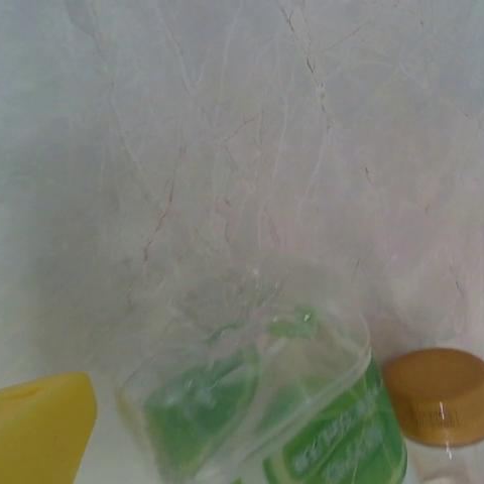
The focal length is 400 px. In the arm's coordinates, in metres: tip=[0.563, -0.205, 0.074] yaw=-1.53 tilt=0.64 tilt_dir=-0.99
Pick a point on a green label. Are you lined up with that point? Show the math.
Green label: at (351, 444)
Going straight down, the gripper lands at: (292, 393)
Offset right in the image: about 0.009 m
Offset up in the image: about -0.010 m
Image right, in the arm's axes = (cos(yaw), sin(yaw)) = (cos(-1.53), sin(-1.53)) = (0.041, -0.999)
Image up, in the arm's axes = (-sin(yaw), cos(yaw)) = (0.999, 0.041)
Move = offset right * image right + offset up * image up = 0.009 * (0.041, -0.999) + (-0.010) * (0.999, 0.041) = (-0.010, -0.009) m
Goal = tip + move = (0.563, -0.205) + (-0.010, -0.009) = (0.553, -0.214) m
Distance to move = sqrt((-0.010)^2 + (-0.009)^2) = 0.013 m
Lined up (within 0.02 m)? 0.013 < 0.02, so yes
